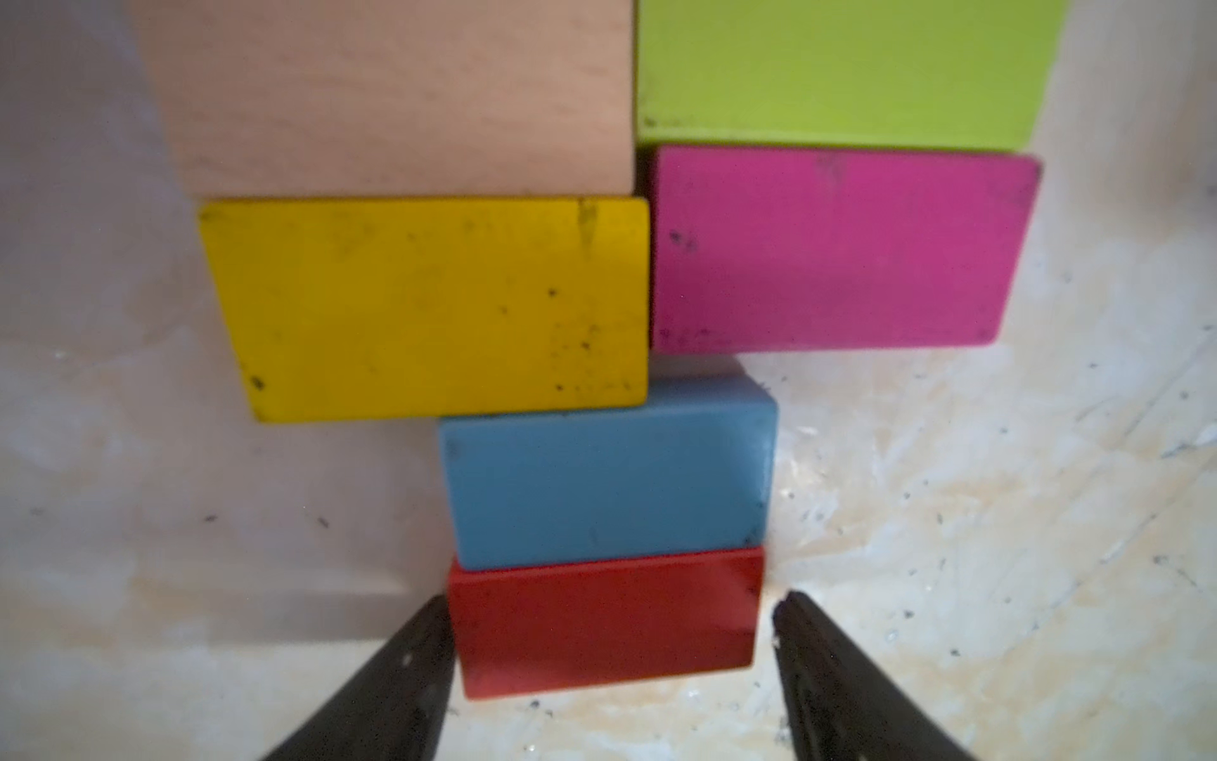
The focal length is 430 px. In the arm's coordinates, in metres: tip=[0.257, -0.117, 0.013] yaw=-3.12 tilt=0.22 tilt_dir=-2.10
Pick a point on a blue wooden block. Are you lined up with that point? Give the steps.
Blue wooden block: at (607, 484)
Where the gripper would land: (616, 618)
Error right in the picture ≈ -0.002 m
Error up in the picture ≈ 0.037 m
Picture right, in the arm's axes = (cos(yaw), sin(yaw)) = (cos(-3.12), sin(-3.12)) = (-1.000, -0.022)
Picture up, in the arm's axes = (-sin(yaw), cos(yaw)) = (0.022, -1.000)
Move = error right × picture right + error up × picture up = -0.002 × (-1.000, -0.022) + 0.037 × (0.022, -1.000) = (0.003, -0.037) m
Target = tip + move = (0.257, -0.117) + (0.003, -0.037) = (0.260, -0.154) m
Length of the move = √(0.003² + (-0.037)²) = 0.037 m
Lined up (within 0.02 m)? 0.037 ≥ 0.02, so no
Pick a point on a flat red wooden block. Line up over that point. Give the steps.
Flat red wooden block: at (607, 626)
Where the gripper would land: (616, 618)
Error right in the picture ≈ -0.003 m
Error up in the picture ≈ 0.007 m
Picture right, in the arm's axes = (cos(yaw), sin(yaw)) = (cos(-3.12), sin(-3.12)) = (-1.000, -0.022)
Picture up, in the arm's axes = (-sin(yaw), cos(yaw)) = (0.022, -1.000)
Move = error right × picture right + error up × picture up = -0.003 × (-1.000, -0.022) + 0.007 × (0.022, -1.000) = (0.003, -0.007) m
Target = tip + move = (0.257, -0.117) + (0.003, -0.007) = (0.260, -0.124) m
Length of the move = √(0.003² + (-0.007)²) = 0.008 m
Lined up to begin with (within 0.02 m)? 0.008 < 0.02, so yes
